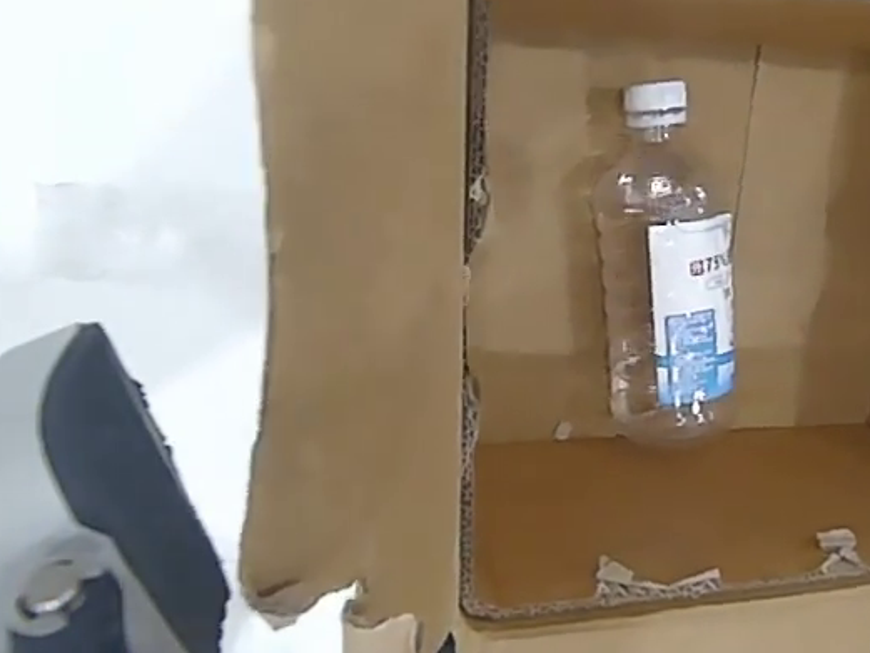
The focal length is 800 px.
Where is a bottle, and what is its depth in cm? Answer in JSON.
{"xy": [663, 232], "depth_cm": 37.5}
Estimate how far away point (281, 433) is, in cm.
15.3
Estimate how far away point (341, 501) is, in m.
0.179
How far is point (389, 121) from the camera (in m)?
0.175
